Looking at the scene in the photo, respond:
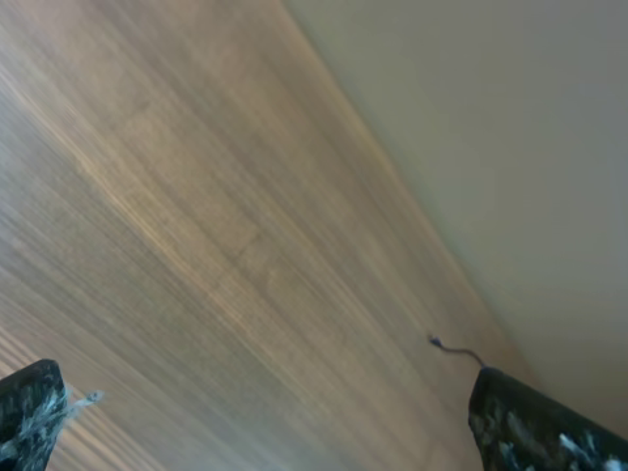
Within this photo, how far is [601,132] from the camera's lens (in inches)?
20.81

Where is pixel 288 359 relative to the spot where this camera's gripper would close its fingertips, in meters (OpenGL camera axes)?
(-0.016, -0.092, -0.337)

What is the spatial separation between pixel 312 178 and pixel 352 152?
0.10 metres

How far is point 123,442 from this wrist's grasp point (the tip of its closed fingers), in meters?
0.27

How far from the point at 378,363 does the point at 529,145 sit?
0.34 metres

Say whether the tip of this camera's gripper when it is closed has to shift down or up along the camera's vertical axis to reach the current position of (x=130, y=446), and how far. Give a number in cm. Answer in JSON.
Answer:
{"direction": "down", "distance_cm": 12.5}

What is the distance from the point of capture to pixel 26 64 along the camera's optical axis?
0.31 m

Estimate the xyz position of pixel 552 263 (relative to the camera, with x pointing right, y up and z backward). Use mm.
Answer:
(359, -43, -675)

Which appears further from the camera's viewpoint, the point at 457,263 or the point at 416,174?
the point at 457,263

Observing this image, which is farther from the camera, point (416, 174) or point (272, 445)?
point (416, 174)

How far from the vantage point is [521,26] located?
49.0 cm

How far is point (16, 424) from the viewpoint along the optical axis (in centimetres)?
7.2

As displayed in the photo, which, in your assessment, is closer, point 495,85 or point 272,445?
point 272,445

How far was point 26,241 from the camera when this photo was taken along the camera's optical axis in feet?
0.93

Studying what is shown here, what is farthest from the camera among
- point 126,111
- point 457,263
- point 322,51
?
point 457,263

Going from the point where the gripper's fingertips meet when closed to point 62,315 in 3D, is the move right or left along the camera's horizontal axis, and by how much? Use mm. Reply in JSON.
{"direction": "left", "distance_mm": 172}

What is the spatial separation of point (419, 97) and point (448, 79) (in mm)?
43

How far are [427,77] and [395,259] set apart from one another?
0.803ft

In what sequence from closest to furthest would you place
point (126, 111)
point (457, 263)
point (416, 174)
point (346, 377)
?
point (126, 111) < point (346, 377) < point (416, 174) < point (457, 263)

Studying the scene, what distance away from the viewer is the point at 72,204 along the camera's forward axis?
31.2cm

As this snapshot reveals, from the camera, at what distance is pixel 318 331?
47.1cm

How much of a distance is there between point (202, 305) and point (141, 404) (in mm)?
95

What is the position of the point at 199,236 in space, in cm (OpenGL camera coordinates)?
(-10.7, -0.1, -38.8)

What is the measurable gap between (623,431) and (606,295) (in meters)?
0.37

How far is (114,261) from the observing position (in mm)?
326

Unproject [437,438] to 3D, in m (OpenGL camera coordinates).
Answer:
(0.164, -0.272, -0.583)

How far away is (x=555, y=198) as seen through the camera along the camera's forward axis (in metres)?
0.60
